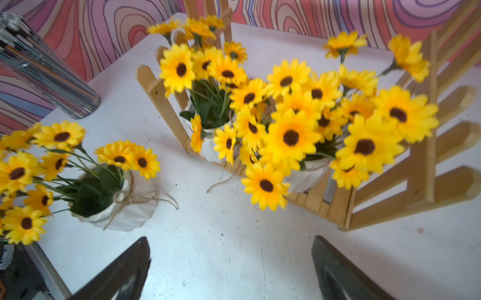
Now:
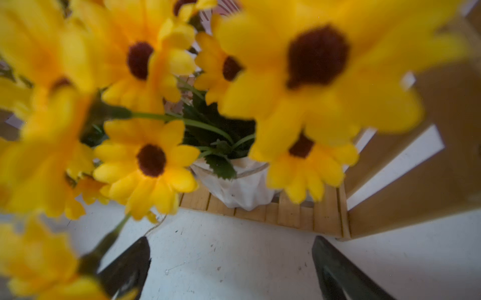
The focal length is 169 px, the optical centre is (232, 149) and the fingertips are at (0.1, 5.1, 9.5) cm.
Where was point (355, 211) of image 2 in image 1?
[356, 214]
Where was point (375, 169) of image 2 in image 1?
[374, 193]
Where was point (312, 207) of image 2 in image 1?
[329, 204]
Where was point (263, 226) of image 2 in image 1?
[292, 205]
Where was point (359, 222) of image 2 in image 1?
[357, 221]
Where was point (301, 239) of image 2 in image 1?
[316, 222]
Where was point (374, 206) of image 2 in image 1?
[368, 212]
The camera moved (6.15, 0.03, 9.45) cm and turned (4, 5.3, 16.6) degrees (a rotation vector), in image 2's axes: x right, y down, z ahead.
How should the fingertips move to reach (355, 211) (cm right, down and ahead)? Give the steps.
Match in image 1: (356, 214)
Lens distortion: small, but non-square pixels can throw off triangulation
Depth by eye ≈ 13.7 cm
Right of the camera ≈ 10.0 cm
Down from the camera ≈ 4.7 cm
Offset = (right, down, depth) - fingertips = (10.0, 4.7, 13.7) - (0.1, 5.1, 9.5) = (9.9, -0.4, 4.2) cm
Between the fingers? no
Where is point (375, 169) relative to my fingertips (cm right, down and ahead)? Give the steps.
Match in image 1: (374, 193)
Lens distortion: small, but non-square pixels can throw off triangulation
Depth by eye ≈ 11.6 cm
Right of the camera = (x - centre x) × depth / focal length = (375 - 232) × 11.6 / 169 = 9.8 cm
Down from the camera = (y - centre y) × depth / focal length = (169 - 149) × 11.6 / 169 = 1.4 cm
Offset = (right, down, depth) - fingertips = (9.8, 1.4, 11.6) - (0.1, 5.1, 9.5) = (9.7, -3.7, 2.1) cm
Between the fingers? no
